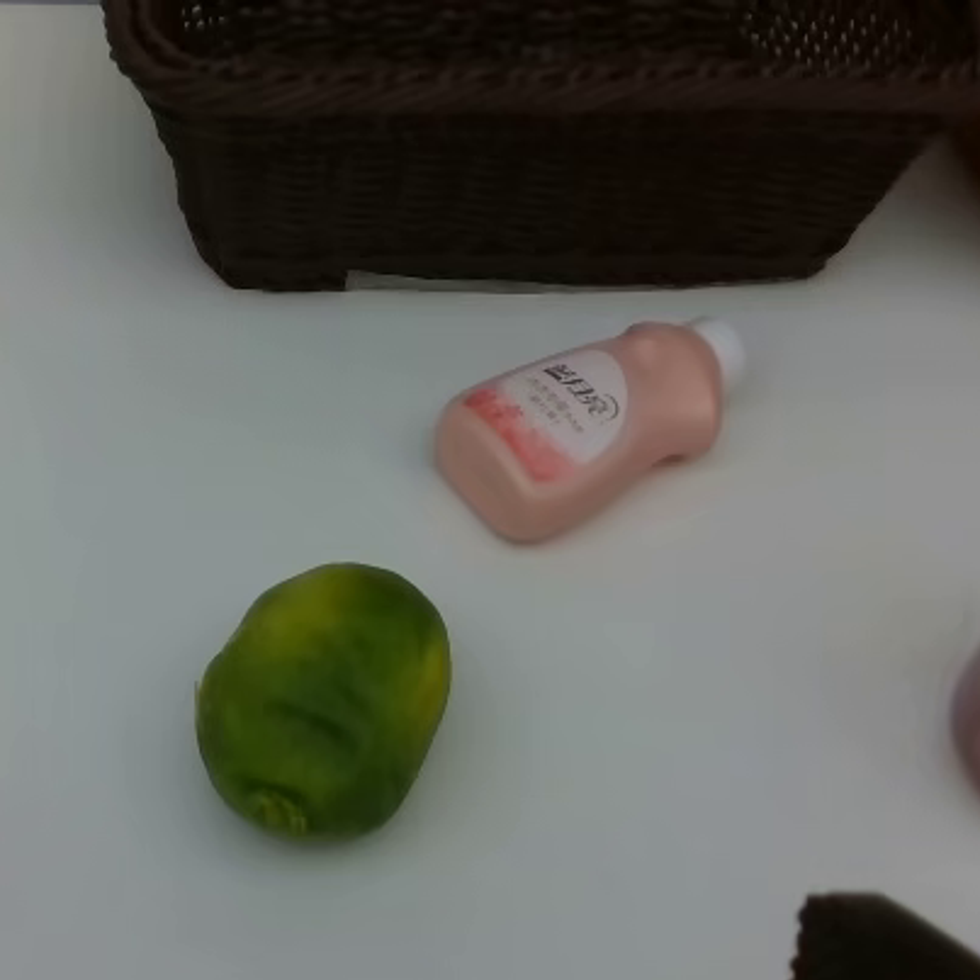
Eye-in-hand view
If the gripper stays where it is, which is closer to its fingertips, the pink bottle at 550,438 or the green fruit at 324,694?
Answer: The green fruit
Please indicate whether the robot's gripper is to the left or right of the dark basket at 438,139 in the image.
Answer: Left
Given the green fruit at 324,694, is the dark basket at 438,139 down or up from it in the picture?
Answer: Up
